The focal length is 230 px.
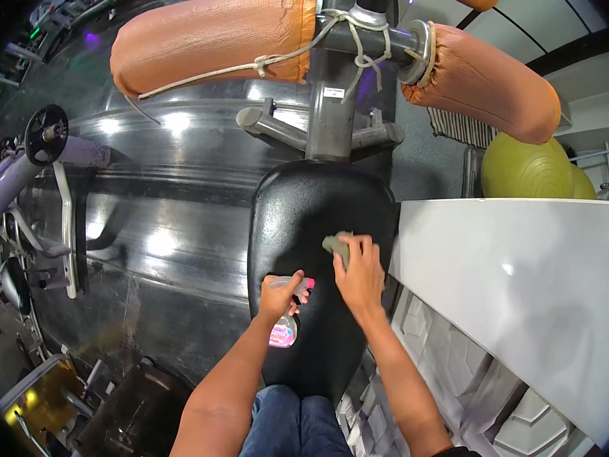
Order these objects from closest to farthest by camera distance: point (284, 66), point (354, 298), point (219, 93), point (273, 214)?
1. point (284, 66)
2. point (354, 298)
3. point (273, 214)
4. point (219, 93)

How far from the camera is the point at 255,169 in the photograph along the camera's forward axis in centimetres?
91.5

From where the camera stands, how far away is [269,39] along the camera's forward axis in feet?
0.518

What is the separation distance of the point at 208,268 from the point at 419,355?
0.897 metres

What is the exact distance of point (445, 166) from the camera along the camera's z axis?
0.947 metres

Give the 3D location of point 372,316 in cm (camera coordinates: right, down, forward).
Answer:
(11.2, 14.7, 36.0)

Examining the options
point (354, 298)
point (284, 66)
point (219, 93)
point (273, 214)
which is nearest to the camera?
point (284, 66)

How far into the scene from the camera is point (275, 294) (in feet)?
1.404

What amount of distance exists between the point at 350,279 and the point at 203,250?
0.790 metres

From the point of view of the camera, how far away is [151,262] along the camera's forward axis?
0.973 meters

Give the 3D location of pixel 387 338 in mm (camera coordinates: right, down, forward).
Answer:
(136, 181, 337)

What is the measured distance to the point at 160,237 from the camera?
95.9 cm

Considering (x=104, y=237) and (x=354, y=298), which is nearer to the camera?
(x=354, y=298)

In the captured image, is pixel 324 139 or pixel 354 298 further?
pixel 324 139

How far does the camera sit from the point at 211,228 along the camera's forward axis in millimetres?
967

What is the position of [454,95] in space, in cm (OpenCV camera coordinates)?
(16.2, -14.8, 18.6)

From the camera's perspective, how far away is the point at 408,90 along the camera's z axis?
23.1cm

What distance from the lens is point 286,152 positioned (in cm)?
84.9

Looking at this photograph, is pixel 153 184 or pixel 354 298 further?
pixel 153 184

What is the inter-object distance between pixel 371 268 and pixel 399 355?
16.0 centimetres

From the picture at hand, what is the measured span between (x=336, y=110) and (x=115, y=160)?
1.189 meters

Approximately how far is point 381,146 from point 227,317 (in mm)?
1032

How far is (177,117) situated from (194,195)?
417 mm
